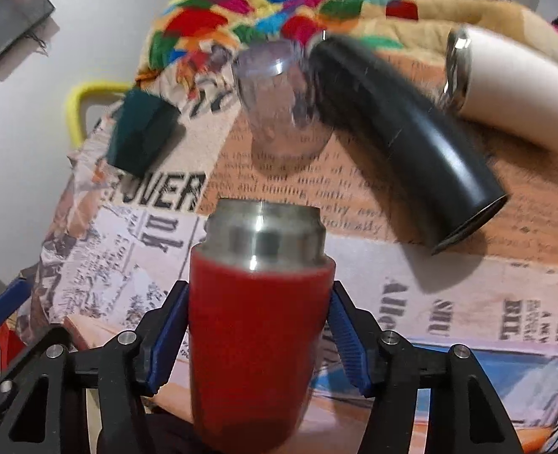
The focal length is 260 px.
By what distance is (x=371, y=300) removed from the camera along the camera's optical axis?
156 mm

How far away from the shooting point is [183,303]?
0.317 feet

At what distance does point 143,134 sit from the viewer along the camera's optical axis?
236 millimetres

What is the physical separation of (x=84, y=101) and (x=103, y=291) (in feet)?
4.19

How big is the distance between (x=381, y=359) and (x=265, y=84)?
6.62 inches

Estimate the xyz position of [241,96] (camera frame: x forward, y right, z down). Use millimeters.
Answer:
(180, -27, -99)

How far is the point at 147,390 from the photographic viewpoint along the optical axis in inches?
2.25

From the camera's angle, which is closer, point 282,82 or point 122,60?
point 282,82

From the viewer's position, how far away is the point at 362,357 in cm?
7.0

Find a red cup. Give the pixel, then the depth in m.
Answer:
[259, 340], 0.083 m

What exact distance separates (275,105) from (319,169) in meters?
0.06

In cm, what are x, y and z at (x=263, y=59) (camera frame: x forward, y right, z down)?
(15.5, -0.8, -11.7)

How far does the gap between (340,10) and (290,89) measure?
57.0 centimetres

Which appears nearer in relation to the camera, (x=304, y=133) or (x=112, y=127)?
(x=304, y=133)

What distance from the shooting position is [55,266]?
34.8cm

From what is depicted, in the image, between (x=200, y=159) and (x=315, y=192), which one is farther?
(x=200, y=159)

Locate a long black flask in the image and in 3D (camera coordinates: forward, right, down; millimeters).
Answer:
(402, 133), at (135, 74, -54)

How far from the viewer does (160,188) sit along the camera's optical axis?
25.3 cm

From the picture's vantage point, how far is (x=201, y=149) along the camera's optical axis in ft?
0.84

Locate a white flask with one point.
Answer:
[512,91]
